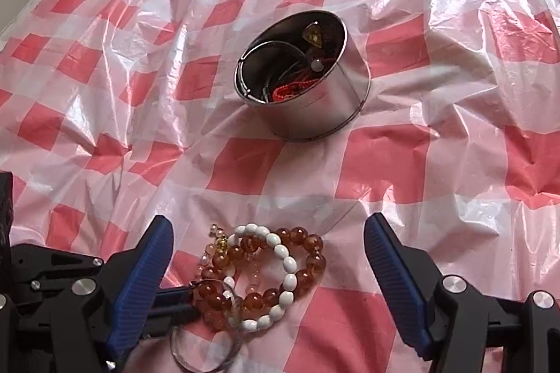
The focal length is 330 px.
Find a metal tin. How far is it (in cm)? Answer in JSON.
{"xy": [316, 113], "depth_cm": 22.5}
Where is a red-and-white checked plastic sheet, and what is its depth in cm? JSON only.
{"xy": [518, 12], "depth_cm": 19.3}
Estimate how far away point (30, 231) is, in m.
0.301
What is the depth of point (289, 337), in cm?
15.8
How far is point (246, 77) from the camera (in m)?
0.265
